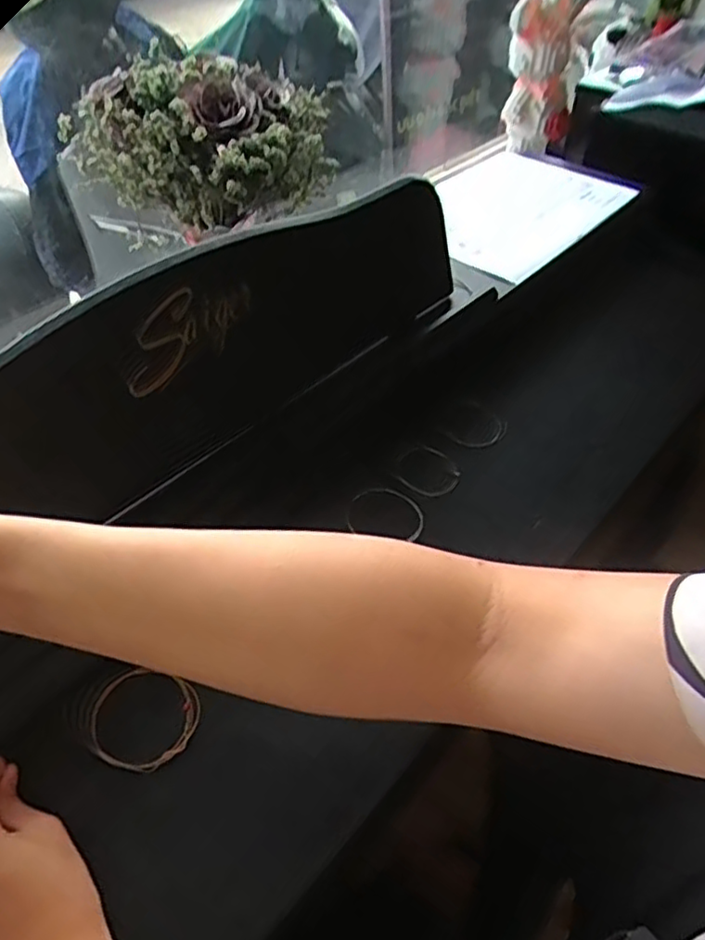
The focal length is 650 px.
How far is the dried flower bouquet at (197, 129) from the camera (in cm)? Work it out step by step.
Opposite edges: (60, 140), (324, 140)
Real size ≈ 26.5 cm
Apparent size = 324 − 60 = 264 px
Depth = focal length × real size / apparent size = 650 × 26.5 / 264 = 65.2 cm
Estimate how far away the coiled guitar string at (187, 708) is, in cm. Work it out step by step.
Opposite edges: (86, 720), (200, 720)
Real size ≈ 7.4 cm
Apparent size = 200 − 86 = 114 px
Depth = focal length × real size / apparent size = 650 × 7.4 / 114 = 42.2 cm
